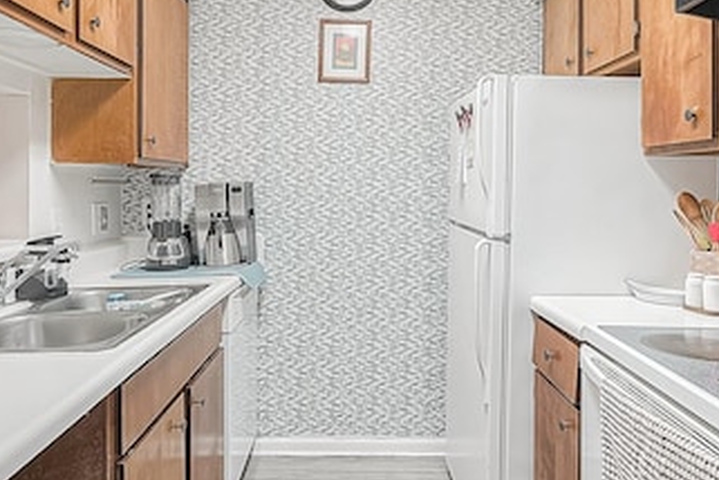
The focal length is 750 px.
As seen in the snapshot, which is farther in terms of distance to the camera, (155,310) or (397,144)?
(397,144)

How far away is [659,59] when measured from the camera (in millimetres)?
2097

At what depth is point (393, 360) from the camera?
11.4ft

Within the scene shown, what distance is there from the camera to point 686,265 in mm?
2353

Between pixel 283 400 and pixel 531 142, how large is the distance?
5.98ft

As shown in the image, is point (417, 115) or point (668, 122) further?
point (417, 115)

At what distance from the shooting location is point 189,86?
11.1ft

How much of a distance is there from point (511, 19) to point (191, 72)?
148cm

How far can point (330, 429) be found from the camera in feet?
11.4

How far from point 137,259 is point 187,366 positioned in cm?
142

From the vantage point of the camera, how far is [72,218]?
2777 mm

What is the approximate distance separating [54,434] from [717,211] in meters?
1.83

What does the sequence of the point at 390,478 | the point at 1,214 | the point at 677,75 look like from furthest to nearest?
the point at 390,478, the point at 1,214, the point at 677,75

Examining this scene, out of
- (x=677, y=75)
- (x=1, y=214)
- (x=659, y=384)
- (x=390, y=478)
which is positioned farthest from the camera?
(x=390, y=478)

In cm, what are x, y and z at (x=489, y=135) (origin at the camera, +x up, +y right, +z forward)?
(33, 41, 234)

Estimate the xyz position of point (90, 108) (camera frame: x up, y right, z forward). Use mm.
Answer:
(463, -948, 2600)

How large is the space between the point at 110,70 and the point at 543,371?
1.67 meters

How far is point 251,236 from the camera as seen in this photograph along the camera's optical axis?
330 cm

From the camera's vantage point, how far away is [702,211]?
2243mm

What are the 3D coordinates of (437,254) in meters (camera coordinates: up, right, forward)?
(-0.06, 0.36, 3.42)

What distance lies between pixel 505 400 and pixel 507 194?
0.64m

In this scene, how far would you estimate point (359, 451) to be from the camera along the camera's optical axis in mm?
3458

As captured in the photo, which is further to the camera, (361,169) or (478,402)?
(361,169)
